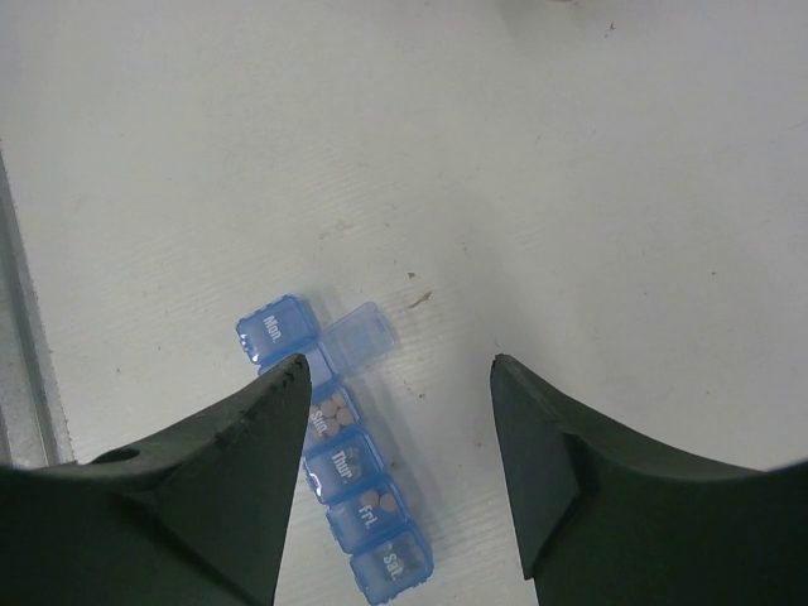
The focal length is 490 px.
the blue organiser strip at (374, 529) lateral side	Left.
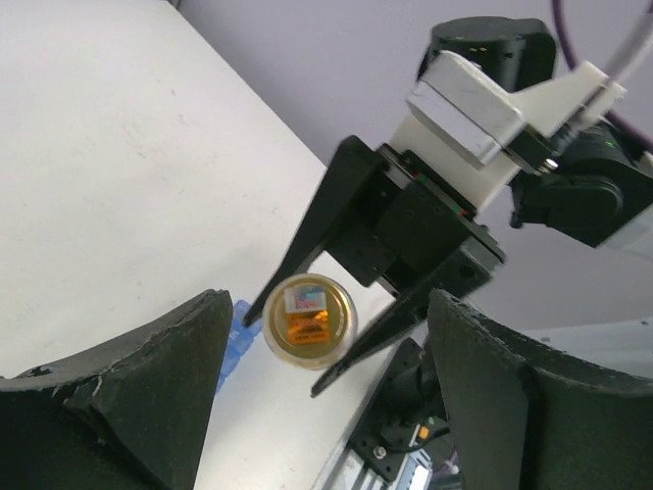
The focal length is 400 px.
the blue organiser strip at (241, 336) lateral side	Left.
